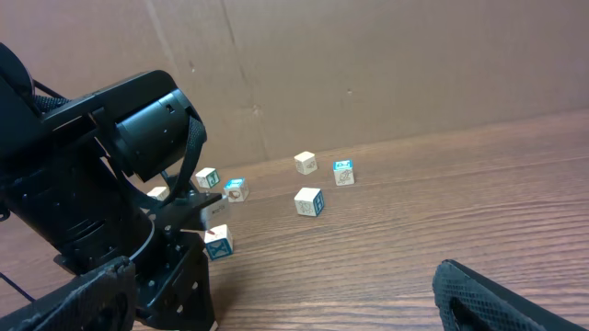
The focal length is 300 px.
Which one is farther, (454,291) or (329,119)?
(329,119)

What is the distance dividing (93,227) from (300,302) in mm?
206

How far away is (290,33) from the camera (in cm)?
54.0

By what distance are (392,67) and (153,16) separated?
1.495 feet

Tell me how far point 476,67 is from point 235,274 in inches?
20.77

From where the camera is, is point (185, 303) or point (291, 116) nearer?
point (185, 303)

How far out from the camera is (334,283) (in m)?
0.319

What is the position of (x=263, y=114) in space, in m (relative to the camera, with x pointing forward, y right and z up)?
(0.616, -0.058, 0.103)

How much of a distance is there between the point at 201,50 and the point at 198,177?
0.249 m

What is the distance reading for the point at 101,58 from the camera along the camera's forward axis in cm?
60.9

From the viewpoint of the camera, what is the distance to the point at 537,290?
260mm

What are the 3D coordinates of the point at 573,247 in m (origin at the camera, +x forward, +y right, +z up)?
(0.290, 0.276, -0.082)

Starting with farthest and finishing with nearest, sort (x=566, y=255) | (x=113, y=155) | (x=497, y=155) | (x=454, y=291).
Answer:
1. (x=497, y=155)
2. (x=566, y=255)
3. (x=113, y=155)
4. (x=454, y=291)

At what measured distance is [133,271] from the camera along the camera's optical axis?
3.70 inches

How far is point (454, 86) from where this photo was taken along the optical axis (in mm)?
545

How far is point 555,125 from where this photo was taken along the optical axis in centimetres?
50.6

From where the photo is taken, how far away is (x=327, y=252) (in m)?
0.364

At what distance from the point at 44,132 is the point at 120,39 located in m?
0.513

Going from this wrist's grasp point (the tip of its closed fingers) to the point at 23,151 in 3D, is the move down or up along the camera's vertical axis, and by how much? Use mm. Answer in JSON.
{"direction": "up", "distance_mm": 42}

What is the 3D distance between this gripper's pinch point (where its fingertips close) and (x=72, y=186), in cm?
16.8

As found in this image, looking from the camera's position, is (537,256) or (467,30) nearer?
(537,256)

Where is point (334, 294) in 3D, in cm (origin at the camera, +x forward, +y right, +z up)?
(30.7, 4.4, -13.4)

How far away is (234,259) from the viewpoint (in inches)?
15.40

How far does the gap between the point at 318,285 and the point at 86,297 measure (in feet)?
0.919

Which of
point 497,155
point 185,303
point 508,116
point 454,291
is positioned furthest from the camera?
point 508,116

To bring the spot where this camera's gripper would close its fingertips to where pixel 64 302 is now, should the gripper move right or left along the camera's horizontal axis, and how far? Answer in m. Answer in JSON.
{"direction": "left", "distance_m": 0.050}

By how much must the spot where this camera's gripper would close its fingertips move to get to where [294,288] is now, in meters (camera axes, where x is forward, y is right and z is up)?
(0.231, 0.003, -0.101)
